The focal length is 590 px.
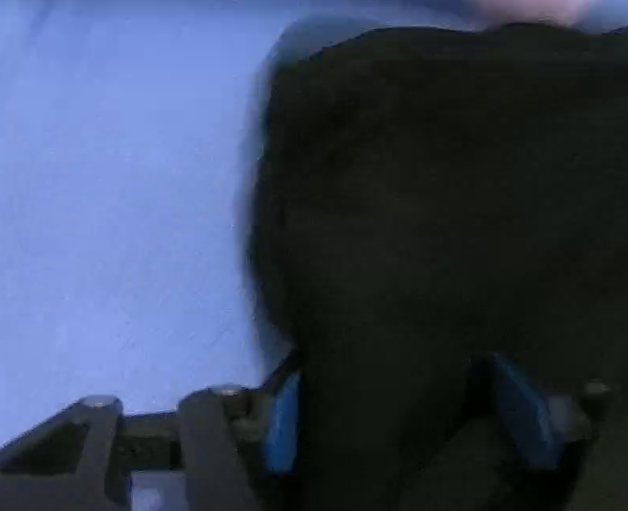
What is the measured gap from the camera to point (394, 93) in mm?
165

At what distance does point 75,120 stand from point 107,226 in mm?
53

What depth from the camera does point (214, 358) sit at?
167 millimetres

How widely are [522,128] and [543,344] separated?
65 millimetres

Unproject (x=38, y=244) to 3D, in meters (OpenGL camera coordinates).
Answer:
(-0.090, 0.003, -0.177)

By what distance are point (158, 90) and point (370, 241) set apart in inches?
4.93

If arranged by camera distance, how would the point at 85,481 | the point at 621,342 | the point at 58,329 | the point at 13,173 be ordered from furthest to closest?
1. the point at 13,173
2. the point at 58,329
3. the point at 621,342
4. the point at 85,481

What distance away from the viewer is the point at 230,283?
0.181 m

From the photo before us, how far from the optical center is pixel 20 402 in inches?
5.84

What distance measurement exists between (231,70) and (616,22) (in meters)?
0.190

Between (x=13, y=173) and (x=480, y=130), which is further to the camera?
(x=13, y=173)

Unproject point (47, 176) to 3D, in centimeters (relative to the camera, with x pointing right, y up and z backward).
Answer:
(-9.5, 2.6, -19.3)

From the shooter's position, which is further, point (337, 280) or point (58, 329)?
point (58, 329)

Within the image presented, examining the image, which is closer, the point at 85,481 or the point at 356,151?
the point at 85,481

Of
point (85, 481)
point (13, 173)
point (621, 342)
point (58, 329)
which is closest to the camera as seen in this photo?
point (85, 481)

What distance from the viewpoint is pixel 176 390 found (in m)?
0.160

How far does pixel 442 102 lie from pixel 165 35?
13.9cm

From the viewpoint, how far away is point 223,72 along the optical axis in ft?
0.765

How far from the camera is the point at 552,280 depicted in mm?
147

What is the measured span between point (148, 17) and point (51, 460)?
21.6 cm

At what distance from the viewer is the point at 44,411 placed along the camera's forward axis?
0.488ft

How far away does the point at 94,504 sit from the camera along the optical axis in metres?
0.068

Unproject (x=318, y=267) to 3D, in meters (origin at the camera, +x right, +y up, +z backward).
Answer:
(0.001, -0.003, -0.143)
